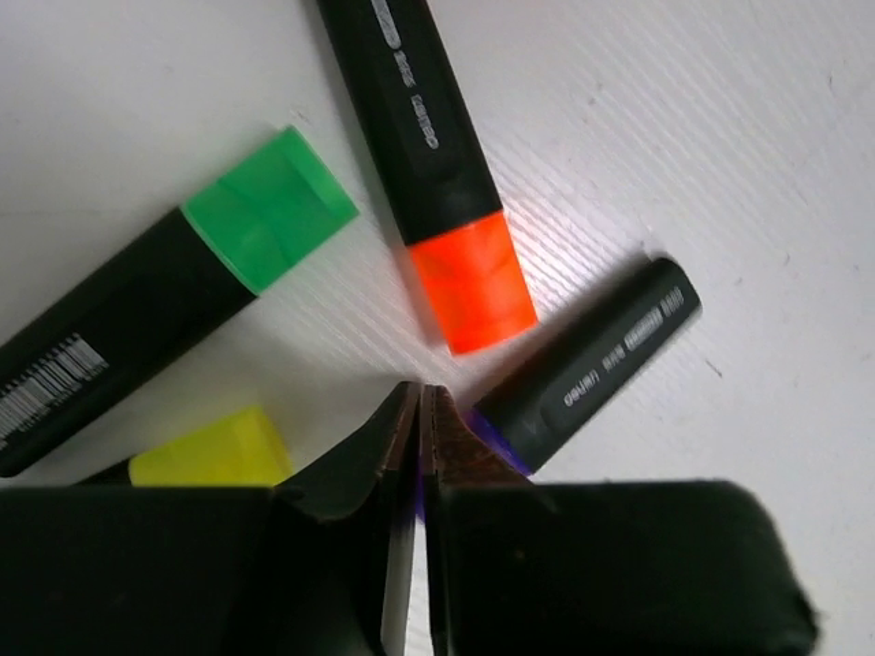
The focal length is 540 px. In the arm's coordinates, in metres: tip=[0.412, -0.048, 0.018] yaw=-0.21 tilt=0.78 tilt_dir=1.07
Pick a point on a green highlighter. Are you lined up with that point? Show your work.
Green highlighter: at (229, 242)
Where the gripper would land if it went straight down: (416, 389)
Error right in the picture ~ -0.047 m
Error up in the picture ~ 0.042 m
Picture right, in the arm's axes = (cos(yaw), sin(yaw)) = (cos(-0.21), sin(-0.21)) = (0.978, -0.208)
Picture up, in the arm's axes = (-sin(yaw), cos(yaw)) = (0.208, 0.978)
Move = error right * picture right + error up * picture up = -0.047 * (0.978, -0.208) + 0.042 * (0.208, 0.978) = (-0.037, 0.051) m
Goal = tip + move = (0.412, -0.048) + (-0.037, 0.051) = (0.375, 0.003) m
Distance to move = sqrt((-0.037)**2 + 0.051**2) = 0.063 m
Lined up (within 0.02 m)? 0.063 >= 0.02, so no
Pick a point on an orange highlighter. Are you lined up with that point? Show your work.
Orange highlighter: at (427, 151)
Where the gripper would land if it went straight down: (416, 389)
Error right in the picture ~ 0.000 m
Error up in the picture ~ 0.063 m
Picture right, in the arm's axes = (cos(yaw), sin(yaw)) = (cos(-0.21), sin(-0.21)) = (0.978, -0.208)
Picture up, in the arm's axes = (-sin(yaw), cos(yaw)) = (0.208, 0.978)
Move = error right * picture right + error up * picture up = 0.000 * (0.978, -0.208) + 0.063 * (0.208, 0.978) = (0.013, 0.062) m
Goal = tip + move = (0.412, -0.048) + (0.013, 0.062) = (0.425, 0.014) m
Distance to move = sqrt(0.013**2 + 0.062**2) = 0.063 m
Lined up (within 0.02 m)? 0.063 >= 0.02, so no
